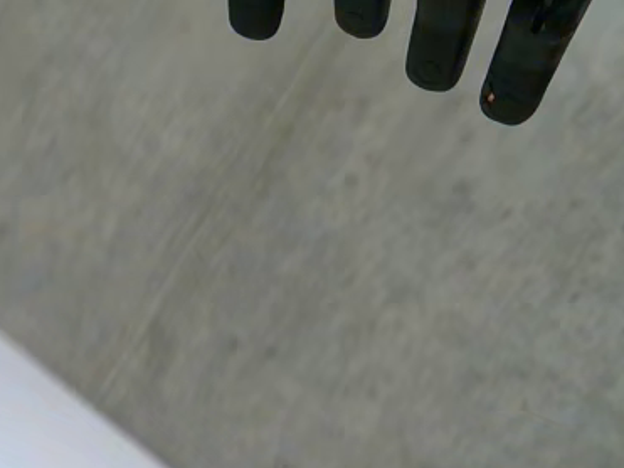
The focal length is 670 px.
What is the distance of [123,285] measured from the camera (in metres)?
0.70

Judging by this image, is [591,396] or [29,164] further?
[29,164]

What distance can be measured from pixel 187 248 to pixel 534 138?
35.3 centimetres

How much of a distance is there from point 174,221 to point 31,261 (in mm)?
182

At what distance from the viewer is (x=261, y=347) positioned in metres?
0.67

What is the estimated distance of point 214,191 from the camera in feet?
2.28

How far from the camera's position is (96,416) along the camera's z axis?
0.68 meters

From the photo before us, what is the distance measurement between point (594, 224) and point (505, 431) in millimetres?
203

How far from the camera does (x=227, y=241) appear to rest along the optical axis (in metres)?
0.69

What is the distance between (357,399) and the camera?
0.65 metres

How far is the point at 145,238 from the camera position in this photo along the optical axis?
0.70 m

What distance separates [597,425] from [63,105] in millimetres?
636

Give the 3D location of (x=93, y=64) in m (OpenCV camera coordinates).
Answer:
(-0.247, -0.191, 0.736)

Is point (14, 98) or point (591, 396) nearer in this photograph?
point (591, 396)

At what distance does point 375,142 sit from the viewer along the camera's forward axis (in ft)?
2.19

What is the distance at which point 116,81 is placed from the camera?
0.73 meters

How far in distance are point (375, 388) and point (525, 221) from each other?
0.683ft

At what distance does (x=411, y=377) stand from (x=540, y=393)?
0.375 feet

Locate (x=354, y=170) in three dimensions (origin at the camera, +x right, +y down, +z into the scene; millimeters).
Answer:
(40, -62, 670)

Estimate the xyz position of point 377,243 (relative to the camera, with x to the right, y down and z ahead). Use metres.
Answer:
(0.062, 0.010, 0.659)
